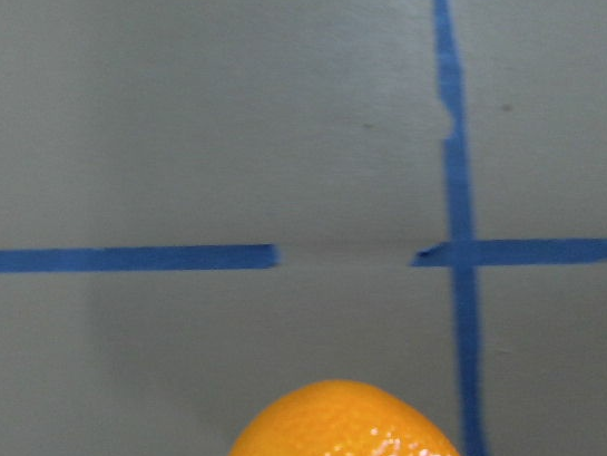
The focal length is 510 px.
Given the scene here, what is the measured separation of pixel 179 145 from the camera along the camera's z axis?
21.8cm

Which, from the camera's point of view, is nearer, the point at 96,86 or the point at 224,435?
the point at 224,435

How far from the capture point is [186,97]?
8.66 inches

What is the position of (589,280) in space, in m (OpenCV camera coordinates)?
(0.108, 0.020, 0.196)

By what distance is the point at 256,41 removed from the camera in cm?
22.0

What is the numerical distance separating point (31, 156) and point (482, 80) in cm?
19.4

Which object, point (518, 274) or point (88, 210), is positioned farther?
point (88, 210)

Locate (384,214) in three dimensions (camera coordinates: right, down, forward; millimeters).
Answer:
(32, -5, 206)

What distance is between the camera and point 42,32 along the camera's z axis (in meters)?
0.231

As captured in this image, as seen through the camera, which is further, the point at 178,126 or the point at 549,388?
the point at 178,126

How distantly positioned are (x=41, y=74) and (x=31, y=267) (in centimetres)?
8.6

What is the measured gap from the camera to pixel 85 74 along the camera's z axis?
0.226m

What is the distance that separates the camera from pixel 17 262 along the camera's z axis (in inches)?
8.64

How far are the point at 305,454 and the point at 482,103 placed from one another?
148 millimetres

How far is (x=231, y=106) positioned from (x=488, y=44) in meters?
0.108

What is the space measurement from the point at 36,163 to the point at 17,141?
0.014 metres

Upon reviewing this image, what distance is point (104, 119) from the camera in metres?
0.223

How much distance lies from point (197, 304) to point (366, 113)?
0.342 ft

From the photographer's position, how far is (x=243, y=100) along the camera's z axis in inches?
8.56

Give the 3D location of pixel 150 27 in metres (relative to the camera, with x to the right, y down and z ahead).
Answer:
(-0.067, -0.087, 0.225)

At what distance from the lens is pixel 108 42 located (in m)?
0.227
